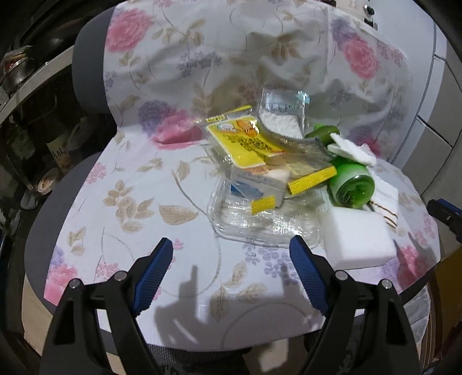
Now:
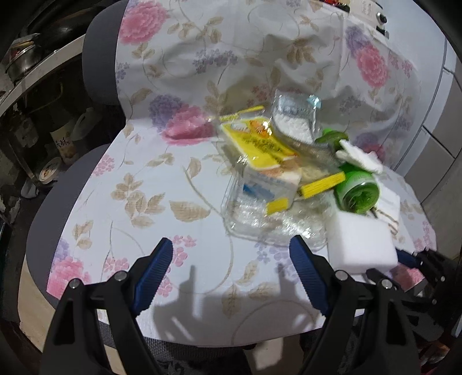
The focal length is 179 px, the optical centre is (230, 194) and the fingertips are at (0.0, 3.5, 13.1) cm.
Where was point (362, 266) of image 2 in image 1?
[359, 263]
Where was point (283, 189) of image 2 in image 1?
[270, 187]
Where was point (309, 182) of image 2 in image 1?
[298, 178]
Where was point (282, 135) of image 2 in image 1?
[269, 133]
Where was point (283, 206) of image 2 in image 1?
[271, 205]
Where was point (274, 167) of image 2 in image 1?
[260, 165]
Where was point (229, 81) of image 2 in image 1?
[215, 83]
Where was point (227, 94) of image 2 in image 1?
[213, 95]
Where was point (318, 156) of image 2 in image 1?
[307, 151]
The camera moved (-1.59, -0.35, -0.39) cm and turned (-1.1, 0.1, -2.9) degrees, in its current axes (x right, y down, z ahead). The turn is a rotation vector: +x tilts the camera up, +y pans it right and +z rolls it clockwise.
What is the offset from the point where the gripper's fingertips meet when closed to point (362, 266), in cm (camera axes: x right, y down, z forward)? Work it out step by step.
In image 1: (359, 263)
Lens distortion: too large to triangulate
Depth ≈ 15.5 cm
Right of the camera ≈ 15.5 cm
Down from the camera ≈ 8.4 cm
From the fingertips = (right, down, depth) − fingertips = (15.5, 8.4, 15.5) − (0.0, 3.5, 13.1) = (15.5, 4.9, 2.4) cm
Between the fingers? no
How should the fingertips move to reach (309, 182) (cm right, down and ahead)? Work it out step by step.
In image 1: (298, 178)
Lens distortion: too large to triangulate
Depth ≈ 18.0 cm
Right of the camera ≈ 8.6 cm
Down from the camera ≈ -1.4 cm
From the fingertips = (right, down, depth) − fingertips = (8.6, -1.4, 18.0) − (0.0, 3.5, 13.1) = (8.6, -4.9, 4.9) cm
Between the fingers? no
